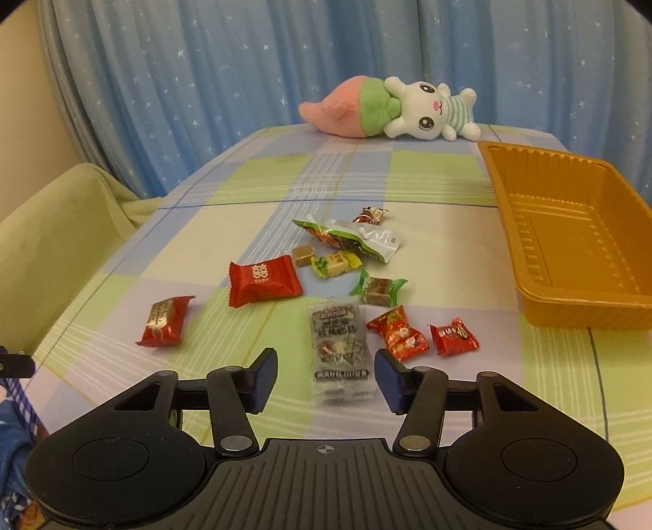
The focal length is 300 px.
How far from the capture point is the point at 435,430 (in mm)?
62

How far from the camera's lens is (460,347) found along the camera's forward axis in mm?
204

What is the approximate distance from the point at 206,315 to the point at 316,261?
122mm

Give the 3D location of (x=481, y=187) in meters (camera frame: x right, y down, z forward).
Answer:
(0.219, -0.132, 0.372)

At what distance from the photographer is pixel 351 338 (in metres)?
0.21

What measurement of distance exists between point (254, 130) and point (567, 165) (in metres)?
0.86

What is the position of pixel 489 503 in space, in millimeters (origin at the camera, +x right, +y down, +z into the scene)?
(28, 38, 36)

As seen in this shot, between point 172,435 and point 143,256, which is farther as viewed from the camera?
point 143,256

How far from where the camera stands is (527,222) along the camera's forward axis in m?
0.30

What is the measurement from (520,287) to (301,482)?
0.575 ft

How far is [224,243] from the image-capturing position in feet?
1.24

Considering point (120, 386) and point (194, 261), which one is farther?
point (194, 261)

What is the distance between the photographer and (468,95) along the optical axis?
1.538 ft

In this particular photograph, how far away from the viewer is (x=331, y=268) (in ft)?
0.95

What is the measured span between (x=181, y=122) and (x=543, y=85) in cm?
112.8

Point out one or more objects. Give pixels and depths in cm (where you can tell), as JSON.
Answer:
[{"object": "green-and-silver packet", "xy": [350, 238], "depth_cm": 29.5}, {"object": "empty orange tray", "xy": [571, 228], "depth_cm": 27.7}, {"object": "checked tablecloth", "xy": [428, 179], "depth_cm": 40.4}, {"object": "pink carrot", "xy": [387, 108], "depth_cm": 49.8}, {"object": "clear dark packet", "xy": [340, 345]}]

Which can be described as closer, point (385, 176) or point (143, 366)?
point (143, 366)

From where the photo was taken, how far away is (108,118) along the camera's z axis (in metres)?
0.91
